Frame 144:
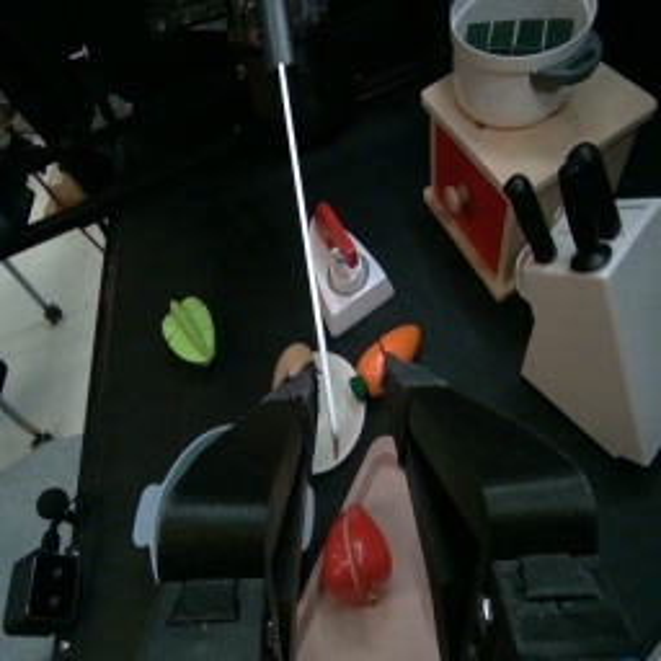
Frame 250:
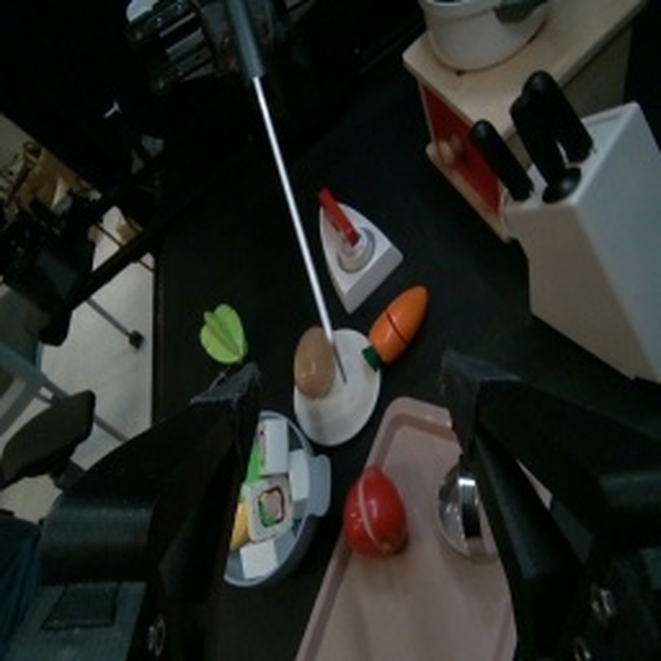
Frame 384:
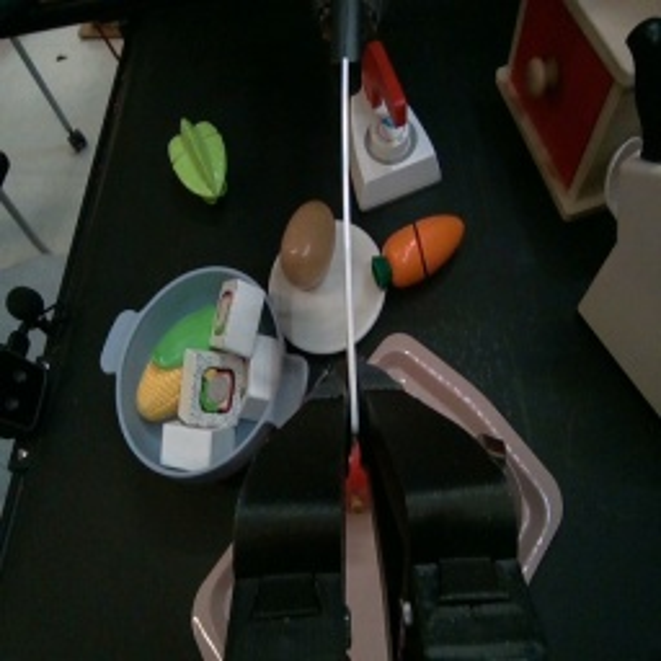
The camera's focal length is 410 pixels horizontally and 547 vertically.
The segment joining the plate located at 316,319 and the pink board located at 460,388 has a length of 12.1cm.
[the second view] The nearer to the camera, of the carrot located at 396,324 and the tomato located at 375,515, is the tomato.
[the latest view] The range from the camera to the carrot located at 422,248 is 31.9cm.
